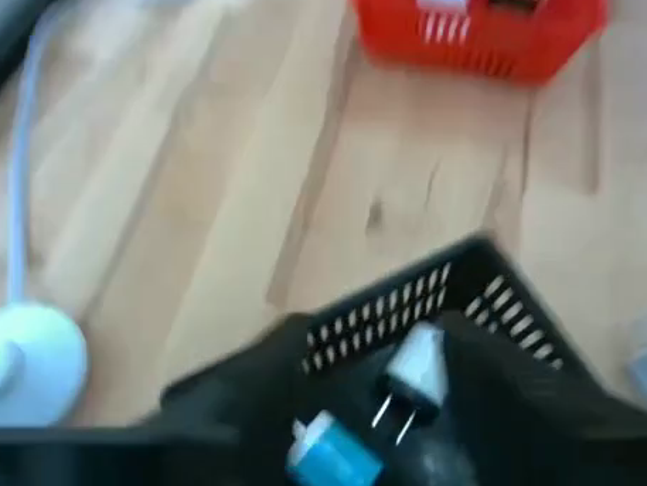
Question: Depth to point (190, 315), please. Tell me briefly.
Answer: 0.246m, roughly.

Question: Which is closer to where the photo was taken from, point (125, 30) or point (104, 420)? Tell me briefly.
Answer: Looks like point (104, 420).

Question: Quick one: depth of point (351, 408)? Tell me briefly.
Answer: 0.218m, roughly.

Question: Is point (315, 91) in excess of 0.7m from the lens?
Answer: no

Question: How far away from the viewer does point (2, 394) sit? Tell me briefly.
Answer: 0.214m from the camera.

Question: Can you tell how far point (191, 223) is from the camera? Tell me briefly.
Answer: Roughly 0.271m from the viewpoint.

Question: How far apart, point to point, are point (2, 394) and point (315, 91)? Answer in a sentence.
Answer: They're about 0.246m apart.

